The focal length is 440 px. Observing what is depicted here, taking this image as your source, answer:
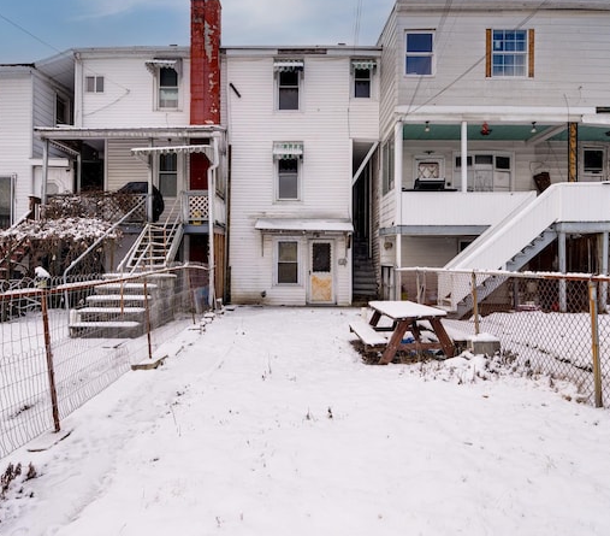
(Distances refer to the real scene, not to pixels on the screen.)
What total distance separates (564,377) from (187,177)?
13.3 m

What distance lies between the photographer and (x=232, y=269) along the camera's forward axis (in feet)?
52.1

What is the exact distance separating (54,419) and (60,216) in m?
10.3

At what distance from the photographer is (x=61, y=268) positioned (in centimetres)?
1308

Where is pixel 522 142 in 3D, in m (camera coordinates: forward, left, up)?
(16.33, -7.83, 4.52)

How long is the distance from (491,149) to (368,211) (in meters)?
5.16

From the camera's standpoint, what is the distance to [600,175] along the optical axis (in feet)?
54.8

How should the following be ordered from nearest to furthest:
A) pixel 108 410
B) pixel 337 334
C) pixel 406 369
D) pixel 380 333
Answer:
pixel 108 410, pixel 406 369, pixel 380 333, pixel 337 334

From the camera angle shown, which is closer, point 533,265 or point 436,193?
point 436,193

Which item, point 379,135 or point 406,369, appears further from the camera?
point 379,135

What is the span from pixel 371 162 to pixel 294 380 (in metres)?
14.5

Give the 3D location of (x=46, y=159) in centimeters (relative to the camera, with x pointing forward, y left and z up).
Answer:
(1344, 817, 341)

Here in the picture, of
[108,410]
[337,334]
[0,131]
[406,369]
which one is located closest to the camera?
[108,410]

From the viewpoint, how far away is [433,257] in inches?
635

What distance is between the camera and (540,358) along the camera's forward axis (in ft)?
23.5

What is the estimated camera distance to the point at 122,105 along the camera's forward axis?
15.9 metres

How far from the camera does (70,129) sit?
13.4 metres

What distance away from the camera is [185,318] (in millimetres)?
12011

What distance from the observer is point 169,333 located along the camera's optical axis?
9.89 meters

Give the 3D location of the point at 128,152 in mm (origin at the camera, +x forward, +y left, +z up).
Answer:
(15880, 6534, 4257)

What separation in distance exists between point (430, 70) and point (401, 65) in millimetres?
988

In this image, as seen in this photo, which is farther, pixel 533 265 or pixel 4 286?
pixel 533 265

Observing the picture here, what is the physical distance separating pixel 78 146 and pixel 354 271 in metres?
11.5
